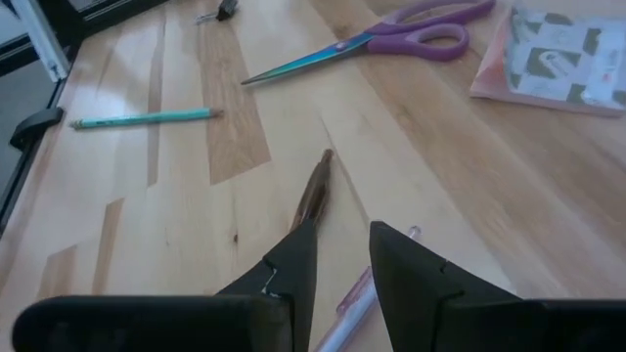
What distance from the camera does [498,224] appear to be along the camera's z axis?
0.15 meters

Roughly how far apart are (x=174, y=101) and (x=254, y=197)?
0.16 metres

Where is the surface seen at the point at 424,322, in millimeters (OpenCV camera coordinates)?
(23, 30, 66)

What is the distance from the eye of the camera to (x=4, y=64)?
481mm

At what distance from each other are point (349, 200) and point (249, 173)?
76 mm

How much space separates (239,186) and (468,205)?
140 millimetres

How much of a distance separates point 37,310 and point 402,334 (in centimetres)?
7.1

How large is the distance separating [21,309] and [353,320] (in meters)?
0.22

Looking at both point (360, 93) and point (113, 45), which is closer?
point (360, 93)

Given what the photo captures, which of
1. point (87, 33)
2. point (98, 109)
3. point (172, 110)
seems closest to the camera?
point (172, 110)

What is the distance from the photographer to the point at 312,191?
0.618 feet

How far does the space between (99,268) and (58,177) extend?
13.1 cm

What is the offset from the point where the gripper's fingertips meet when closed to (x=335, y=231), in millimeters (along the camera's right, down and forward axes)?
(1, 11, 67)

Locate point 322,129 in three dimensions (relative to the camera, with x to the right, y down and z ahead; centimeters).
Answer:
(0.5, -3.5, 22.5)

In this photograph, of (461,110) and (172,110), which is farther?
(172,110)

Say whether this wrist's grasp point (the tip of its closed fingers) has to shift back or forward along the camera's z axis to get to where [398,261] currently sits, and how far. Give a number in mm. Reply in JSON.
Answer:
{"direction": "back", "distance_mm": 31}

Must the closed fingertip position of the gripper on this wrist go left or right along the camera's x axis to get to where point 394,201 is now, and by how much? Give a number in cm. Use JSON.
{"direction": "right", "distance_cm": 3.4}

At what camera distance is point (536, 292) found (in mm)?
133

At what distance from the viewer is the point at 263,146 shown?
232 millimetres

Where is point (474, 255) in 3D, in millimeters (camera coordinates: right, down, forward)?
(75, 36, 148)

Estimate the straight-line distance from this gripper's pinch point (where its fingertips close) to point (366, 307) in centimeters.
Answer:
5.7

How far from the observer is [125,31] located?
454mm

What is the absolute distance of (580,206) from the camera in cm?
14.7

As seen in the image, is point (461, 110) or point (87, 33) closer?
point (461, 110)

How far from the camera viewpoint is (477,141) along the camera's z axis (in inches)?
7.21

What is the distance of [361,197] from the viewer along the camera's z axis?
184 mm

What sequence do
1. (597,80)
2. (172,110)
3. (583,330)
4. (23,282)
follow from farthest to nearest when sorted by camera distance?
(172,110)
(23,282)
(597,80)
(583,330)
